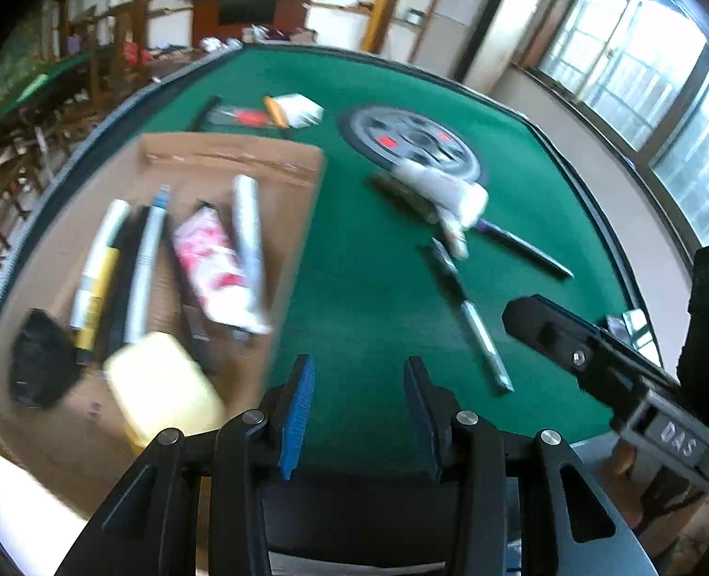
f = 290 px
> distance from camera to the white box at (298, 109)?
In camera coordinates, the white box at (298, 109) has a depth of 30.2 centimeters.
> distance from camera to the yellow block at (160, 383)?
In camera coordinates, the yellow block at (160, 383) has a depth of 11.3 centimeters.
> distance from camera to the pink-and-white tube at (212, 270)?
In camera coordinates, the pink-and-white tube at (212, 270) has a depth of 15.0 centimeters.
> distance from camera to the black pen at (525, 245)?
In camera coordinates, the black pen at (525, 245) has a depth of 27.8 centimeters.
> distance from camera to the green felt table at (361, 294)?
In camera coordinates, the green felt table at (361, 294) has a depth of 20.8 centimeters.
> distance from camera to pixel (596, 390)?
In camera coordinates, pixel (596, 390) has a depth of 7.1 centimeters.
